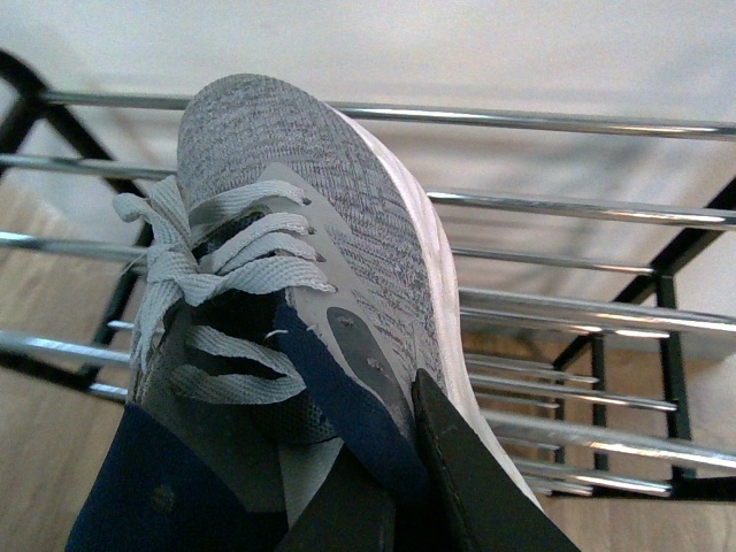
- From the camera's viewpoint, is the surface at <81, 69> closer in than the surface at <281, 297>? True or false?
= false
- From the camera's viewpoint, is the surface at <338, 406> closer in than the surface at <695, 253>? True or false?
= true
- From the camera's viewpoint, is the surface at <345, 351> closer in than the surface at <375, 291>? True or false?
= true
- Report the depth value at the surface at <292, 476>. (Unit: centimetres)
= 9.8
